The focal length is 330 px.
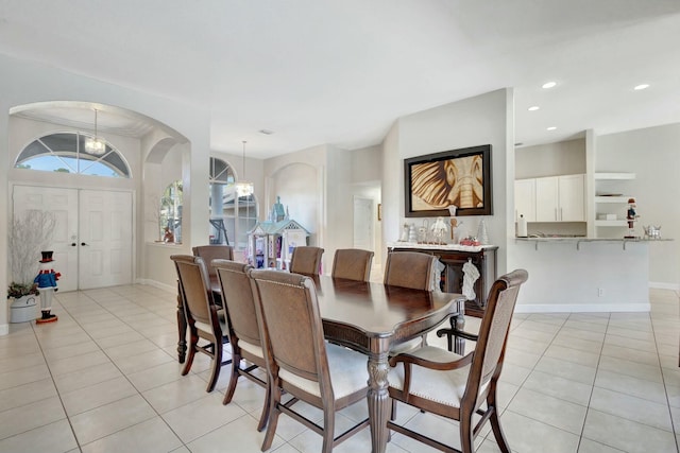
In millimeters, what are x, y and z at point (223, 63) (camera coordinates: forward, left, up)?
(3494, 1245, 1750)

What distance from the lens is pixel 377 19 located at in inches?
109

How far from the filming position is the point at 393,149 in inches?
222

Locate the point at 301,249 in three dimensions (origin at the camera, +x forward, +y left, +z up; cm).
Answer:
(345, 41, -25)

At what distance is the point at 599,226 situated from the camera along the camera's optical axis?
6.15m

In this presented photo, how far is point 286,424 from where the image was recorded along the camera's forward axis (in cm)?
195

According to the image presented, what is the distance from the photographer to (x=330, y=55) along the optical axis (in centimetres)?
335

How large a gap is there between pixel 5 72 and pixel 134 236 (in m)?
3.59

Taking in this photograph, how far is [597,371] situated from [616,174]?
16.2ft

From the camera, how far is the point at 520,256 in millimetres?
4371

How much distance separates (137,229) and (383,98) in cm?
533

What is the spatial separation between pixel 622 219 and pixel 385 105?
4.97 meters

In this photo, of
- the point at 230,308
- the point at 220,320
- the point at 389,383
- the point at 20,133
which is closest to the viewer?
the point at 389,383

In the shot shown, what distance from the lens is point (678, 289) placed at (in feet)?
18.6

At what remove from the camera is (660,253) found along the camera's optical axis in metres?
5.85

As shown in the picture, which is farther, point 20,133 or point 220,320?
point 20,133

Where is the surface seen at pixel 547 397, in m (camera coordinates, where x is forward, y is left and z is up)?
(2.23, -1.42, -1.17)

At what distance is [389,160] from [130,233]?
521 centimetres

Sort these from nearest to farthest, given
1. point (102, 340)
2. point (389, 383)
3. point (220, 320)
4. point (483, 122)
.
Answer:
point (389, 383) < point (220, 320) < point (102, 340) < point (483, 122)

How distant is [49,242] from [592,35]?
780 cm

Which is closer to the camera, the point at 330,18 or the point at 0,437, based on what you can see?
the point at 0,437

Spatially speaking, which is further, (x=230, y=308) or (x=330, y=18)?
(x=330, y=18)

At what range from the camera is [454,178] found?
461 centimetres
